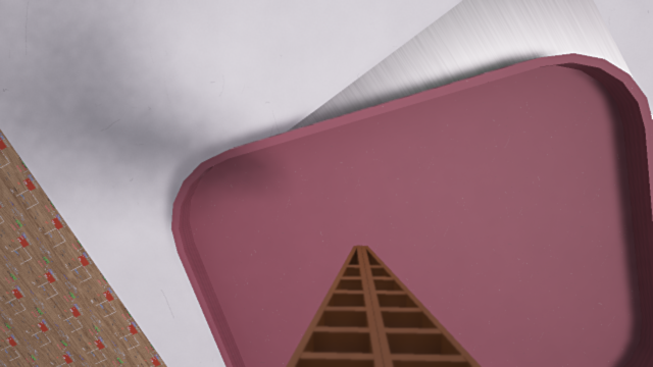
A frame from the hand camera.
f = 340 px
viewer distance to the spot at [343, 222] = 10 in
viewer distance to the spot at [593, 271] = 10 in
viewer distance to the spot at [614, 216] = 9 in
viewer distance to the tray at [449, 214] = 10 in
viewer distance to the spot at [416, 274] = 10 in
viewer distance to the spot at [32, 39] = 9 in
